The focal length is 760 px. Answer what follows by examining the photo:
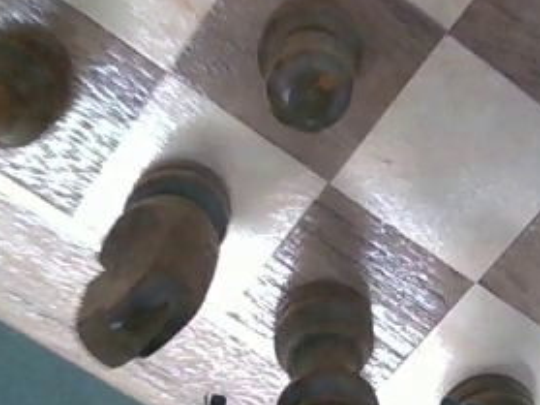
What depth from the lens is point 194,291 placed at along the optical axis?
9.5cm

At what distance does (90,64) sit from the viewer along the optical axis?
0.116m

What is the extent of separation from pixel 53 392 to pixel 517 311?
0.331 feet

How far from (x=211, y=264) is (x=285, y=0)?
40mm

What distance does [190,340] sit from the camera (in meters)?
0.134

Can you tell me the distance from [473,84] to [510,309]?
1.59 inches

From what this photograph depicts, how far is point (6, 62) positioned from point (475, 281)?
81 mm

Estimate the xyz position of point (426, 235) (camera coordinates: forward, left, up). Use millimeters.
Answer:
(124, -26, -5)

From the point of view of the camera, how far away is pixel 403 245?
0.125m

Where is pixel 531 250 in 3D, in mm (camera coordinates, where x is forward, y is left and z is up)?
(124, -43, -8)

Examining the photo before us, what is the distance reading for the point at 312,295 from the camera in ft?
0.416

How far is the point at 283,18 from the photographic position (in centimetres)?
10.9

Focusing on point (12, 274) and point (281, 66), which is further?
point (12, 274)

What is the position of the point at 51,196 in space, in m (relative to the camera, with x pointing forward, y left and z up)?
(0.125, 0.035, 0.001)

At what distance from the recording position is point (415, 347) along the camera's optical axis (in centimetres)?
13.2

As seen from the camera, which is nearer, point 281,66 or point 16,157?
point 281,66

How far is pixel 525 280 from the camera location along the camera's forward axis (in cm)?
12.6

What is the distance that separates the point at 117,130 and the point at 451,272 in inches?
2.34

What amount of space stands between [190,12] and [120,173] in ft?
0.093

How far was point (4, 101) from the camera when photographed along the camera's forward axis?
4.08 inches

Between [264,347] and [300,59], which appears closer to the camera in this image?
[300,59]
